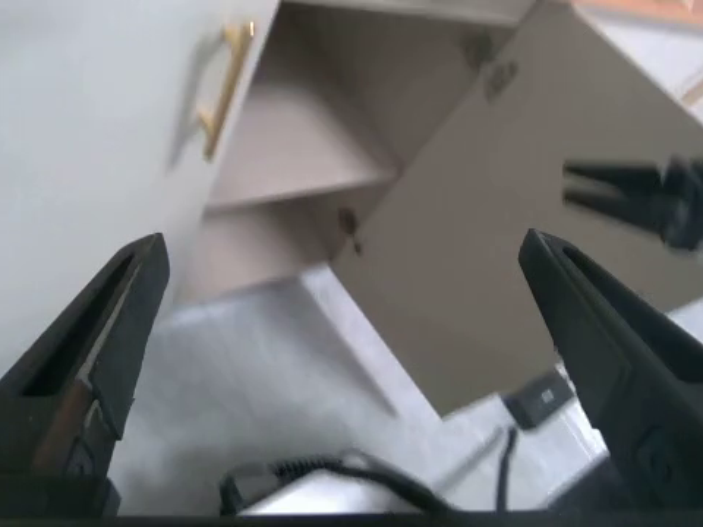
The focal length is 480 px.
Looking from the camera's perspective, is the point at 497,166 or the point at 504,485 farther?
the point at 504,485

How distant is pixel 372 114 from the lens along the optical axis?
84.0 centimetres

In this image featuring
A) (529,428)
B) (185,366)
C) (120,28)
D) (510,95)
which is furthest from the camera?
(529,428)

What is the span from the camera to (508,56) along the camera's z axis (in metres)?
0.632

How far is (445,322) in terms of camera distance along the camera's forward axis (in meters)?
0.850

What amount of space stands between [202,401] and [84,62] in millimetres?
693

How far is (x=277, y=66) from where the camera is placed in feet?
2.677

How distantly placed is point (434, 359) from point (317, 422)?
0.275m

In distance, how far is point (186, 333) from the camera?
0.906 metres

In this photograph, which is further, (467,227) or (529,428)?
(529,428)

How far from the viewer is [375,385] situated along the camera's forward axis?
107.1 centimetres

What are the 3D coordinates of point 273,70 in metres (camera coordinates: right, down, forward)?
(-0.136, -0.329, 0.805)

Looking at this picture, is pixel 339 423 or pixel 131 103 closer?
pixel 131 103

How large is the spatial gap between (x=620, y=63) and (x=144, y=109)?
503mm

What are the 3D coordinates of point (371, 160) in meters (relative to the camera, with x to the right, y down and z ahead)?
(0.030, -0.173, 0.804)

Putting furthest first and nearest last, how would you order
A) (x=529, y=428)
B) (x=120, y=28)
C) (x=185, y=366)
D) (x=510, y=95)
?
1. (x=529, y=428)
2. (x=185, y=366)
3. (x=510, y=95)
4. (x=120, y=28)

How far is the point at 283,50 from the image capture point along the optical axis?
0.846 m

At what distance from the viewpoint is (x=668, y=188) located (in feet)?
1.229

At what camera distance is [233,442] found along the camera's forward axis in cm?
86.5

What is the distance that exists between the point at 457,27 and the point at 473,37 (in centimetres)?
3.0

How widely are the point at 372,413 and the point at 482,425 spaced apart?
0.323 metres

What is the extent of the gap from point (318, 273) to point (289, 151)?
0.434 meters

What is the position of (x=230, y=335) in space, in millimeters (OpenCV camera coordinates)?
(-247, 147, 947)
